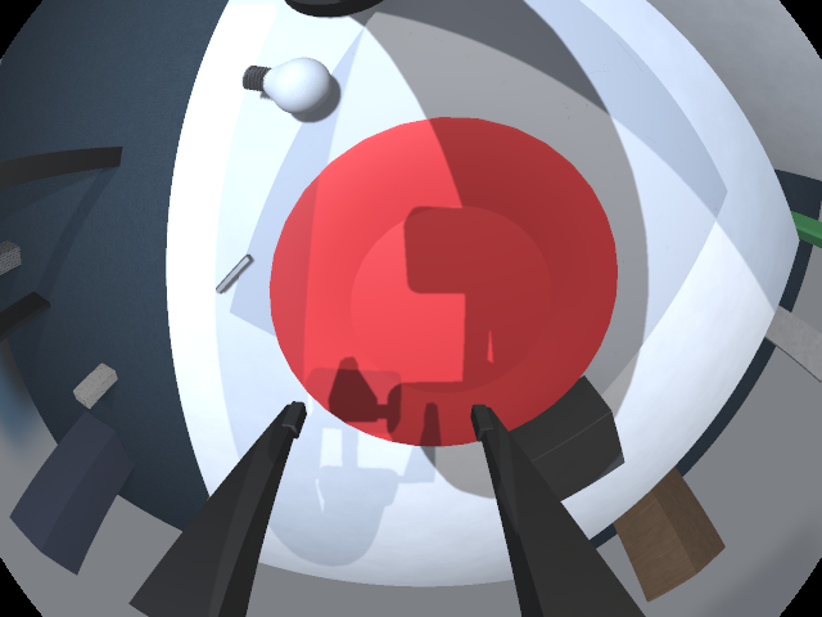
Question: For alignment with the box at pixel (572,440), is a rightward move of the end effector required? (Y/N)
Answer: Y

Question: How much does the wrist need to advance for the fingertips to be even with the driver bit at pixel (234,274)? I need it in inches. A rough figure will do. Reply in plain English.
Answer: Only counting the approach direction, the driver bit at pixel (234,274) is forward of the fingertip plane by 3 in.

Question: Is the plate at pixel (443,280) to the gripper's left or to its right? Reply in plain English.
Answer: Horizontally, the plate at pixel (443,280) is offset from the gripper to the right.

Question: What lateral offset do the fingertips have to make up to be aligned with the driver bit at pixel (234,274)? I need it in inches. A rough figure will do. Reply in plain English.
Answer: Compared with the fingertips, the driver bit at pixel (234,274) sits off to the side by 5 in left.

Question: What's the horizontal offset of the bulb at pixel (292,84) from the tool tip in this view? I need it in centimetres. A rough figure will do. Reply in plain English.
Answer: Measured sideways from the fingers, the position of the bulb at pixel (292,84) is 5 cm left.

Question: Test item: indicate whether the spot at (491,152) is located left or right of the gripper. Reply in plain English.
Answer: The spot at (491,152) is positioned to the gripper's right.

